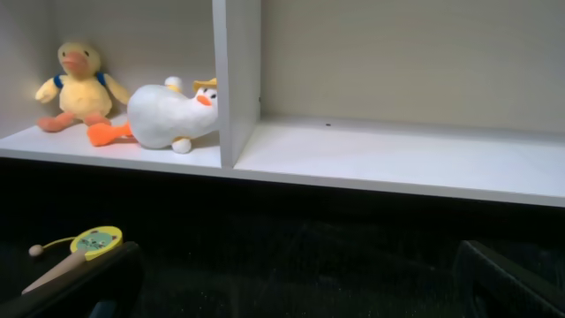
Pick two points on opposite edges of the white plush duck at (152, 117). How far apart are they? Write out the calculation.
Real span ≈ 7.4 cm
Edges: (151, 147), (154, 84)
Span in the image = sqrt((154 - 151)^2 + (147 - 84)^2) = 63 px
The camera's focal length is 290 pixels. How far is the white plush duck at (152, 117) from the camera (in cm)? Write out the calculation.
Depth = focal length * real span / span in the image = 290 * 7.4 / 63 = 34.1 cm
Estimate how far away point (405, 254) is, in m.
0.333
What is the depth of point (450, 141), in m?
0.415
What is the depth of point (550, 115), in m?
0.456
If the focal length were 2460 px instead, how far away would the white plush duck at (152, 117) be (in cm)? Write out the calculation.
Depth = focal length * real span / span in the image = 2460 * 7.4 / 63 = 289.0 cm
